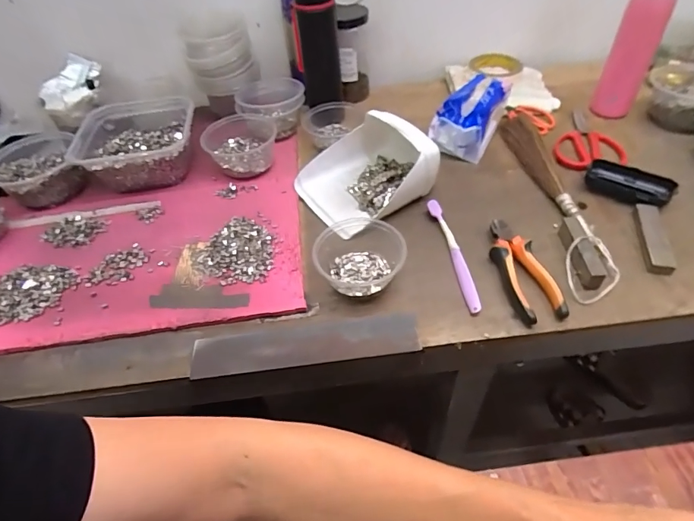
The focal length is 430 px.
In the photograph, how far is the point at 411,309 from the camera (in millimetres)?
492

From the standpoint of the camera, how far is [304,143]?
29.79 inches

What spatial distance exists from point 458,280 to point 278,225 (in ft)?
0.822

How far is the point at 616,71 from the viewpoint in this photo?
68.8cm

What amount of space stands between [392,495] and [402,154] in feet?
1.597

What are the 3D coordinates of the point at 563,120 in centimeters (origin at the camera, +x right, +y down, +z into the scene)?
(37.4, -24.2, 73.4)

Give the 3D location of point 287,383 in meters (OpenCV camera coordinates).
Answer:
(-0.067, 0.139, 0.480)

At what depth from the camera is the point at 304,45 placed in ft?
2.413

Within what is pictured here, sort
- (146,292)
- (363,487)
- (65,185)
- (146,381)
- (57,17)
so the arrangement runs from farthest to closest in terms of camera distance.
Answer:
(57,17)
(65,185)
(146,292)
(146,381)
(363,487)

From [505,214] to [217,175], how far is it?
1.447 ft

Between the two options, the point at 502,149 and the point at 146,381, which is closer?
the point at 146,381

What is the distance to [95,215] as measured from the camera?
630mm

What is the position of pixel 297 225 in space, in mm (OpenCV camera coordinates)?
(-69, -48, 588)

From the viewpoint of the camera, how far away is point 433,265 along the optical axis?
54.0 centimetres

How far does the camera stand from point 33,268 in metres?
0.550

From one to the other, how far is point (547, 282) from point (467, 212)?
0.504ft

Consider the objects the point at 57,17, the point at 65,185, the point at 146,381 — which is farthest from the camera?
the point at 57,17

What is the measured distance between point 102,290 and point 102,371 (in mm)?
110

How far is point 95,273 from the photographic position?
54.8 cm

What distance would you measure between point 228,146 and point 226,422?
1.580ft

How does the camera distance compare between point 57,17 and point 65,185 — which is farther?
point 57,17

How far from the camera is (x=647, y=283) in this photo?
493 millimetres

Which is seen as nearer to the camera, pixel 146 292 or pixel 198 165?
pixel 146 292
